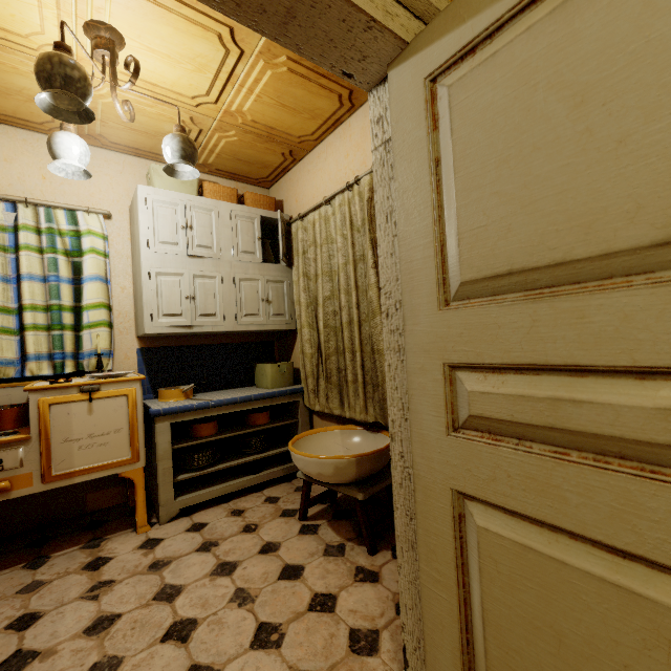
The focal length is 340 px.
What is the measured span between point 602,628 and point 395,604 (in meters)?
1.07

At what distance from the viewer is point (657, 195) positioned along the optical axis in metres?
0.61

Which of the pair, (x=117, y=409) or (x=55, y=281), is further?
(x=55, y=281)

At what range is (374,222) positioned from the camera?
2.19 meters

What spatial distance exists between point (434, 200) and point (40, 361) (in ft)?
9.48

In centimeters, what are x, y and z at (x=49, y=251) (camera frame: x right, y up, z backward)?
(-211, 62, -247)

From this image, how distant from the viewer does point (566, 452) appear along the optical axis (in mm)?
756

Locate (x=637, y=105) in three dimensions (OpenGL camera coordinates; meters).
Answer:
(0.56, 0.43, -0.62)

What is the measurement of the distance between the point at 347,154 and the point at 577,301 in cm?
236

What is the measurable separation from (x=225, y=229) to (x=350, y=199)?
1150 millimetres

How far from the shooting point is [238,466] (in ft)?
9.72

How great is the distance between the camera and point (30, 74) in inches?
79.5

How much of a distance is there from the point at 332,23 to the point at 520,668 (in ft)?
5.86

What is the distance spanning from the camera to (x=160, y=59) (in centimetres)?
197

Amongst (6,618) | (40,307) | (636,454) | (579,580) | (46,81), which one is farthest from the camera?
(40,307)

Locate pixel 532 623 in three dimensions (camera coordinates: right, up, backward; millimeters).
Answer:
(476, -696, -812)

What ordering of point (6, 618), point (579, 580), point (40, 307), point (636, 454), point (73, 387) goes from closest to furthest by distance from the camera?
point (636, 454), point (579, 580), point (6, 618), point (73, 387), point (40, 307)

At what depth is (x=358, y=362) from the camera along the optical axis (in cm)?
243

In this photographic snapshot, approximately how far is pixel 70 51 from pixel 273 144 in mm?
1602

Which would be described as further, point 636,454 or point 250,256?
point 250,256

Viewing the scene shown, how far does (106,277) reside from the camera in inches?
106

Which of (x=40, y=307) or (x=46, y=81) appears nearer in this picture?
(x=46, y=81)

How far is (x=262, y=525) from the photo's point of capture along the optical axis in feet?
7.44
